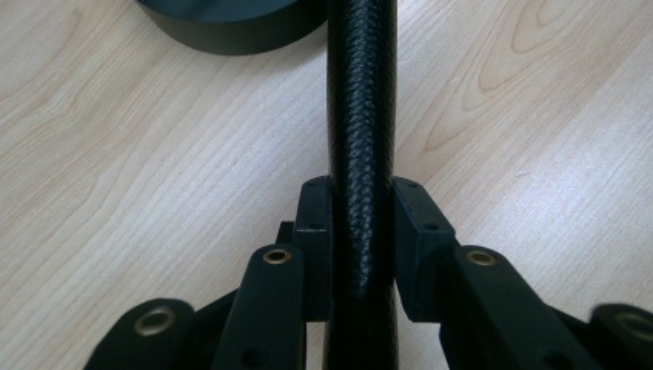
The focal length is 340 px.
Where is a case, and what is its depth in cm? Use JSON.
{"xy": [362, 116], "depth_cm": 9.8}
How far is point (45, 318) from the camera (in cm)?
18.0
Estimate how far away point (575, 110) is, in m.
0.178
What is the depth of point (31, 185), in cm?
19.3
